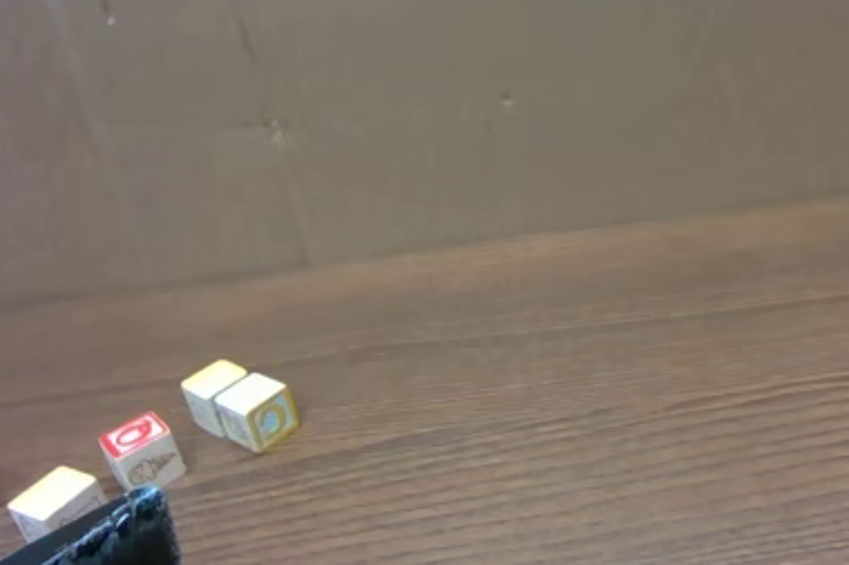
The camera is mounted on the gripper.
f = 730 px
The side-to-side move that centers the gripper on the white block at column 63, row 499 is 0.22m left.
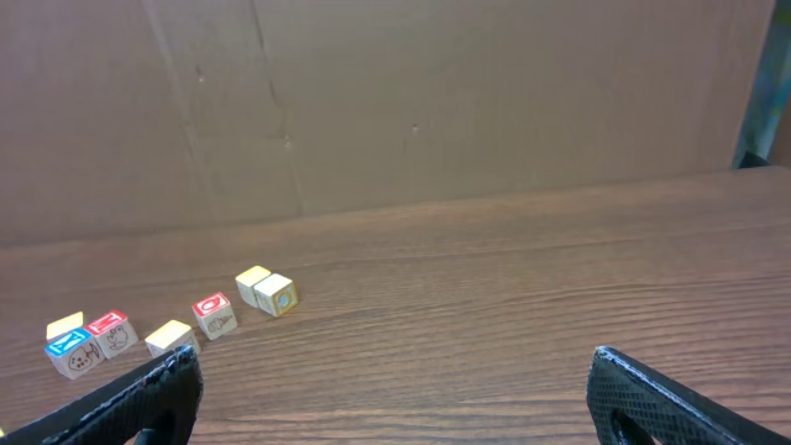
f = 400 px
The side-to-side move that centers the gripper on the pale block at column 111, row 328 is 0.28m left.
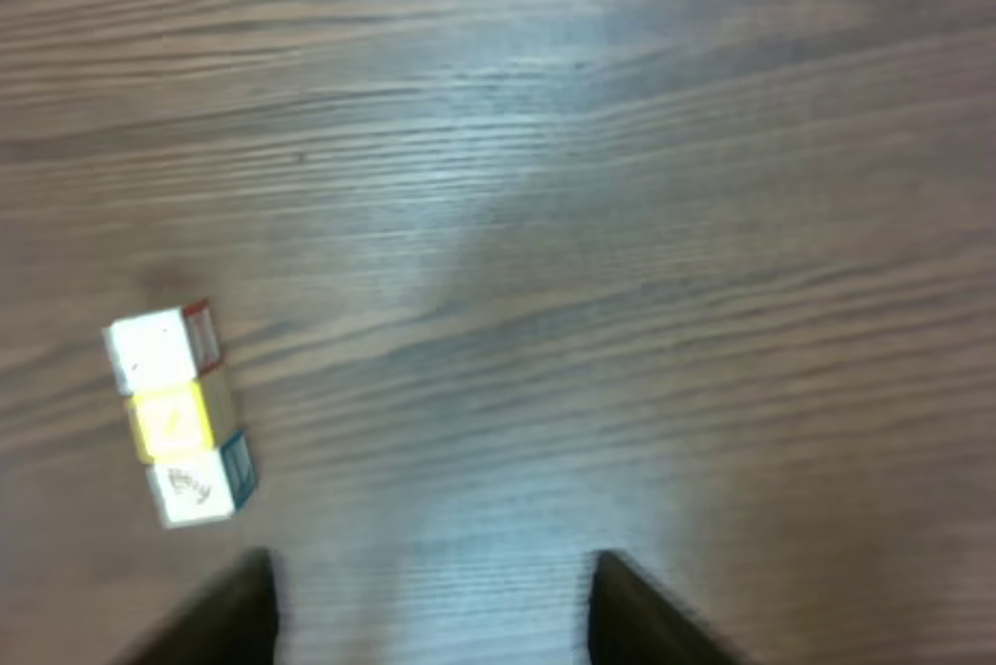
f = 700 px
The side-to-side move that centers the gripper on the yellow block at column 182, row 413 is 0.10m left.
